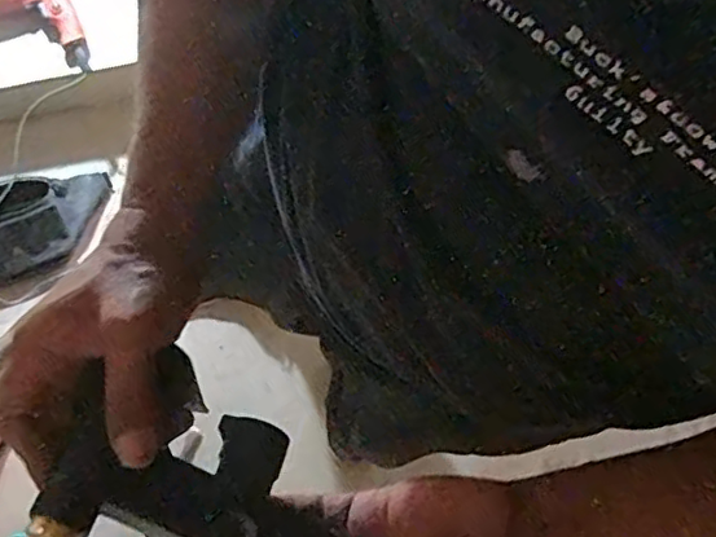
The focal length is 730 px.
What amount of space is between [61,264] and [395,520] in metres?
1.095

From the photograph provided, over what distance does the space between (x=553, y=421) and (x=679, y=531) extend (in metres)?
0.075

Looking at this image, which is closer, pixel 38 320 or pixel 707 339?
pixel 38 320

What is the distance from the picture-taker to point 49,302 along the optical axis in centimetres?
33.5

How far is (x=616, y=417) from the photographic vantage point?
398mm

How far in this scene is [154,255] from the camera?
0.348m

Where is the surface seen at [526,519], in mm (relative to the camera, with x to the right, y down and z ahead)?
(84, 130, 388)

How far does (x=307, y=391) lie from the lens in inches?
52.73

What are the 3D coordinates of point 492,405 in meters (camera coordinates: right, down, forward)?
(0.071, 0.076, 0.413)

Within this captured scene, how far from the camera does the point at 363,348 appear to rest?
0.429m

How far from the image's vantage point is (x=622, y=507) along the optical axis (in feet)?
1.230

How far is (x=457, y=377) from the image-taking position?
0.421 metres

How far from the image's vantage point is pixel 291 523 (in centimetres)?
39.7

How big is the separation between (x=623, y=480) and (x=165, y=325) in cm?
24.1

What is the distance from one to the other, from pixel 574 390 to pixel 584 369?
0.040 feet

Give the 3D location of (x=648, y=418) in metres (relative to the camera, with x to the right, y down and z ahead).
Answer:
(0.142, 0.077, 0.394)

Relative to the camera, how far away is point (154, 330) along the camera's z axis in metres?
0.340

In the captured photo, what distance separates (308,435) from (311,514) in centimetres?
89.5

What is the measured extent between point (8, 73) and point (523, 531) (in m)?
1.254
